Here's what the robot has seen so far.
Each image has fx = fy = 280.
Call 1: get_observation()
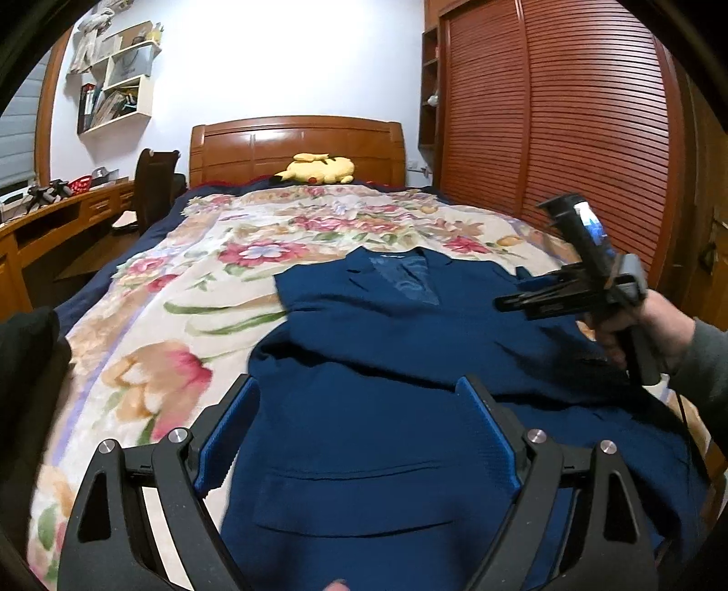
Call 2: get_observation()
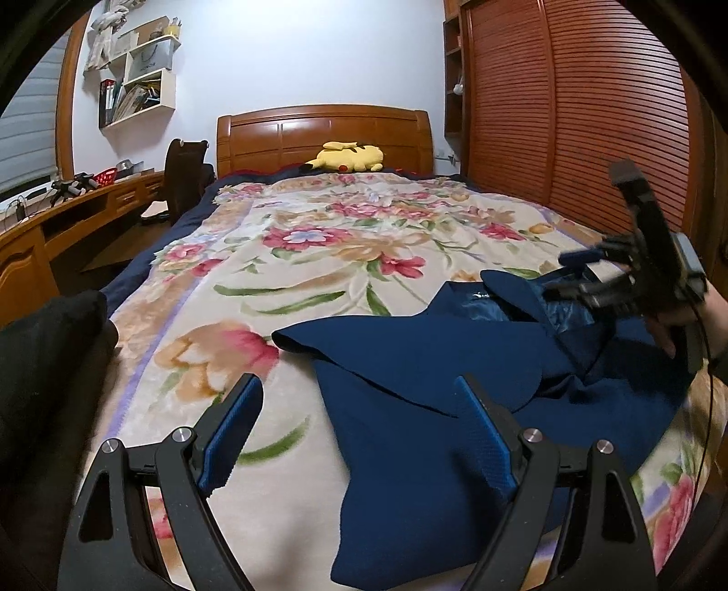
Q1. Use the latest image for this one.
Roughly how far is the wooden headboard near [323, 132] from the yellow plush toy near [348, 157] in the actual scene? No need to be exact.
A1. ~29 cm

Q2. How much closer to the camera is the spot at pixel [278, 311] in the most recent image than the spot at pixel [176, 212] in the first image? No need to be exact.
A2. 68 cm

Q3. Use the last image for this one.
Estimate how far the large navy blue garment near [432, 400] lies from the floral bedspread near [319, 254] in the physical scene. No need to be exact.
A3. ~37 cm

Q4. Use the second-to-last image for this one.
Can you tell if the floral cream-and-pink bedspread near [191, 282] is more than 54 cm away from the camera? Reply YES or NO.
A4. NO

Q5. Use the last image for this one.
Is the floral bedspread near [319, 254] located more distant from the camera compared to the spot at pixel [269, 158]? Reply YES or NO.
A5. NO

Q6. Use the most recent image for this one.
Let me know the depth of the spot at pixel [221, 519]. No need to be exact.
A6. ~12 cm

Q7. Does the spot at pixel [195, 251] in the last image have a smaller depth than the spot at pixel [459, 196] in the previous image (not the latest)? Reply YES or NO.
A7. YES

